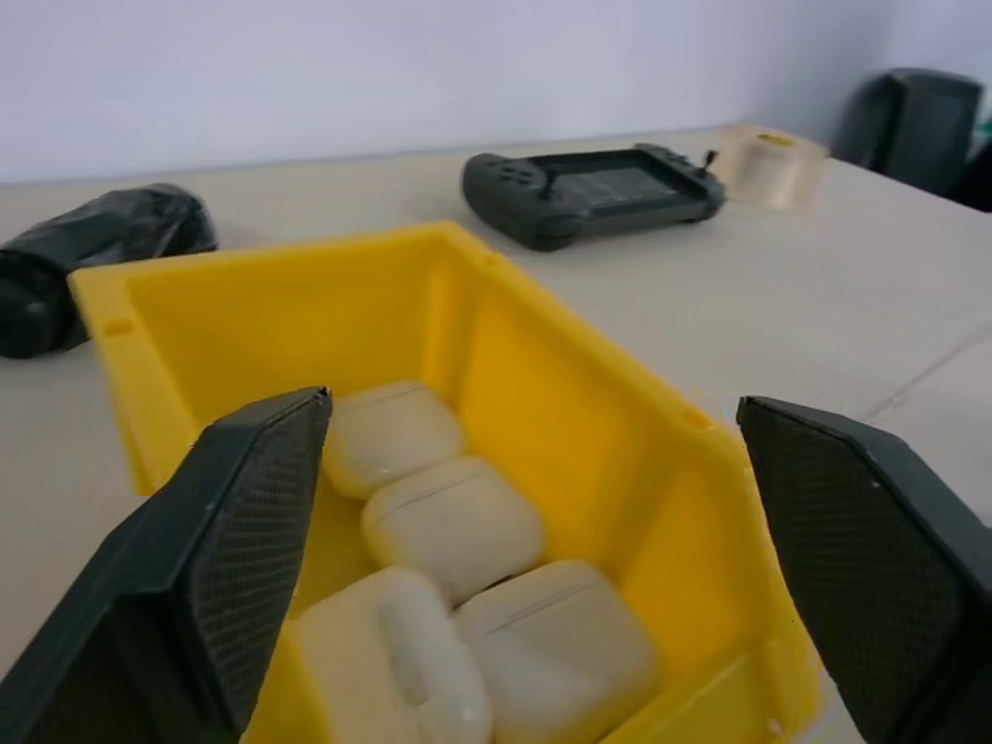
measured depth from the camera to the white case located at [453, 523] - 0.209 meters
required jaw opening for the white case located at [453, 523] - 0.055 meters
